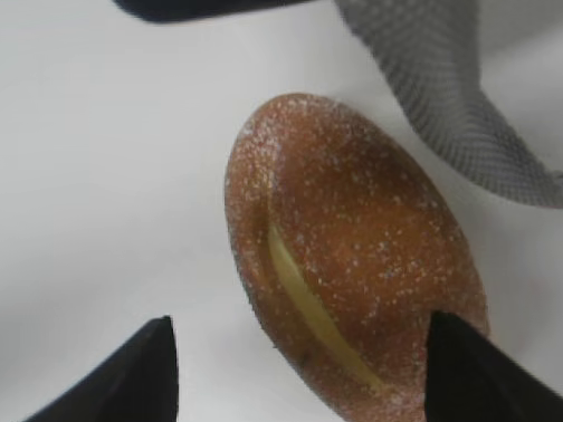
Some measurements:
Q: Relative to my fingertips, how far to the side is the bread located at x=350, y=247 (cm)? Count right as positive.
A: +1.4
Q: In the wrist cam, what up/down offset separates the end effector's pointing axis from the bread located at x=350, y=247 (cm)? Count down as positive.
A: -1.0
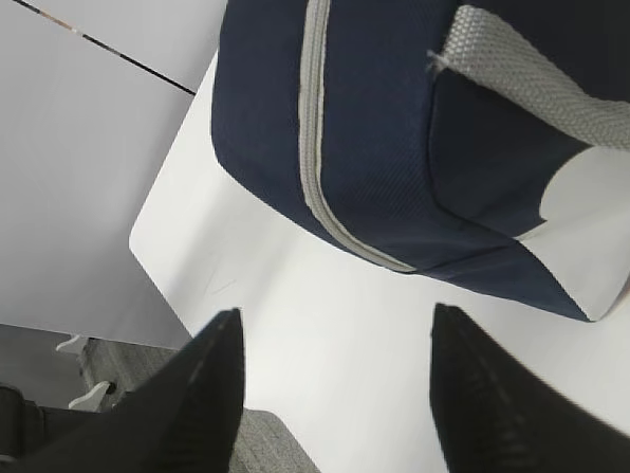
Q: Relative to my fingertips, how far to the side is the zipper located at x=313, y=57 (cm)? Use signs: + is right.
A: -0.5
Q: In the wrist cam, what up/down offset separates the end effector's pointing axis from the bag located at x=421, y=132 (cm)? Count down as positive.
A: -4.0
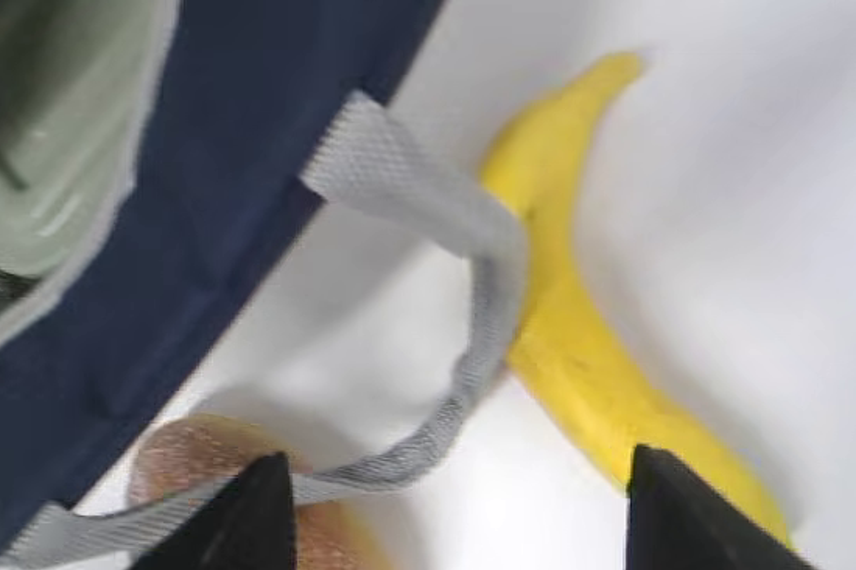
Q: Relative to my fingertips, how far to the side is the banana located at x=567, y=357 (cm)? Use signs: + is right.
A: +4.0
